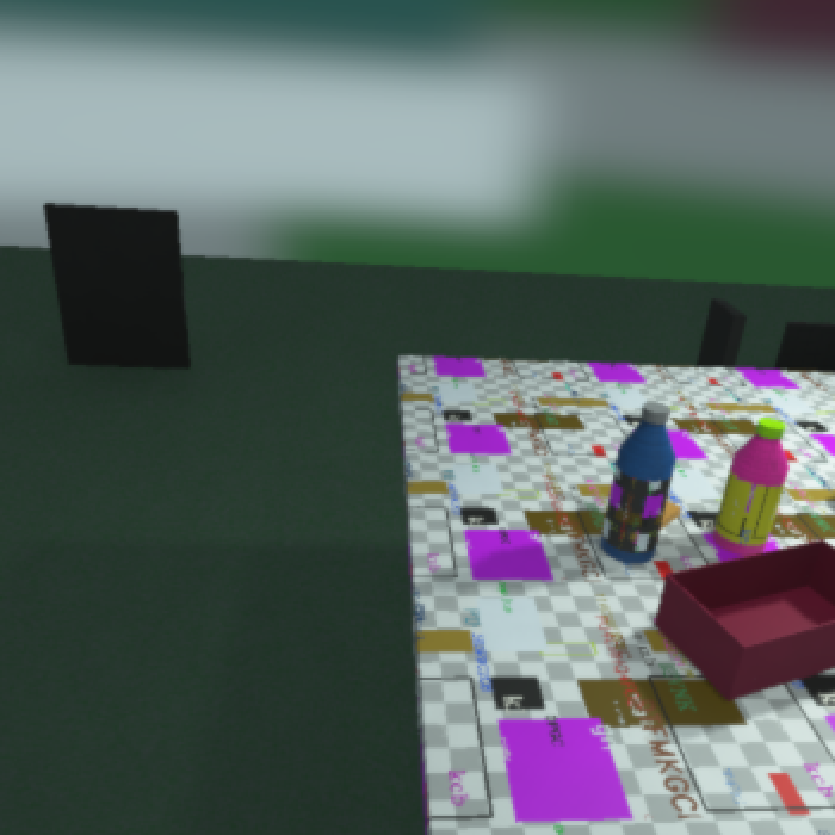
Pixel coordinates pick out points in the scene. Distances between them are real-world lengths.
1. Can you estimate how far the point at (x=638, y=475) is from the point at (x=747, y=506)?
15.4 centimetres
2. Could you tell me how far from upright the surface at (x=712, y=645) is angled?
0°
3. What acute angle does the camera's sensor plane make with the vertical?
25°
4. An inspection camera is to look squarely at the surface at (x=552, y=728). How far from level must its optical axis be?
90°
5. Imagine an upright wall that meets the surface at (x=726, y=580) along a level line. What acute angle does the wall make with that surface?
0°
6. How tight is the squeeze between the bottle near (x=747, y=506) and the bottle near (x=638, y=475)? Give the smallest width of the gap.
8.4 centimetres
